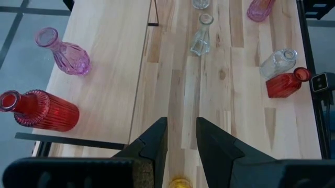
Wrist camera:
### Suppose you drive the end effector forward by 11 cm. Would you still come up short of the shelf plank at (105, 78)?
yep

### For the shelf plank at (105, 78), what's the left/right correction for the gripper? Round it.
6 in to the left

